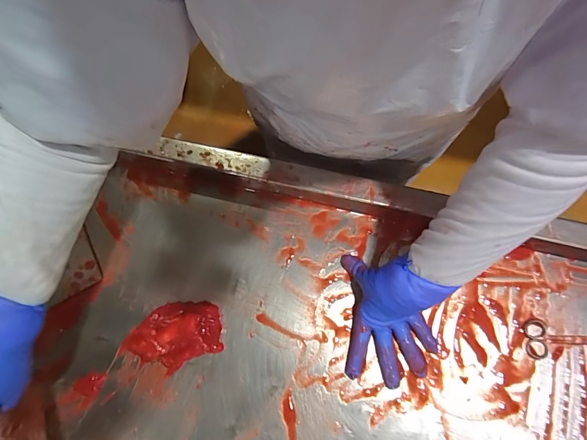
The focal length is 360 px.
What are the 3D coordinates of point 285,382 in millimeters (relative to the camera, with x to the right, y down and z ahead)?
(-10, 218, 480)

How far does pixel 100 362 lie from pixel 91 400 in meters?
0.049

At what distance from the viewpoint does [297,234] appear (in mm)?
534

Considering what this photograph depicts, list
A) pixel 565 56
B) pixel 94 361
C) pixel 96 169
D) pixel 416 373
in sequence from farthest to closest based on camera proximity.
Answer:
pixel 94 361
pixel 416 373
pixel 96 169
pixel 565 56

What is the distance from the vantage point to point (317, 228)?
53.5 centimetres

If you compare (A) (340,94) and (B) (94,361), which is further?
(B) (94,361)

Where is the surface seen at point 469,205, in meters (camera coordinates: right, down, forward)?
(0.153, -0.013, 0.302)

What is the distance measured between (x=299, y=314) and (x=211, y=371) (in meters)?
0.142

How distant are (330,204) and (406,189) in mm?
113

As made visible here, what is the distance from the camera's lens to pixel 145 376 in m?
0.504

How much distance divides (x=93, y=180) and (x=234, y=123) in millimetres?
1069

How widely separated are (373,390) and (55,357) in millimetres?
446

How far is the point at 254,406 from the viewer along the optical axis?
0.474 meters

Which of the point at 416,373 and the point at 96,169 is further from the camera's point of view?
the point at 416,373

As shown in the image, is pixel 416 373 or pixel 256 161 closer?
pixel 416 373

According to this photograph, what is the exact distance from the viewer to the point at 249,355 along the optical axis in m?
0.493

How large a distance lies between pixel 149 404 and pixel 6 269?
0.879 feet

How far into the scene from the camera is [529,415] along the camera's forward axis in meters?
0.449

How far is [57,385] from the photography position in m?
0.507

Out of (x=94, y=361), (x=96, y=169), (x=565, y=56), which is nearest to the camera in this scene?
(x=565, y=56)

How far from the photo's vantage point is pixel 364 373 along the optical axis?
0.477m

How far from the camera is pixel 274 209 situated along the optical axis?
54.6cm

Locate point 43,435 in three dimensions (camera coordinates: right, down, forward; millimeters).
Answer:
(-324, 280, 477)
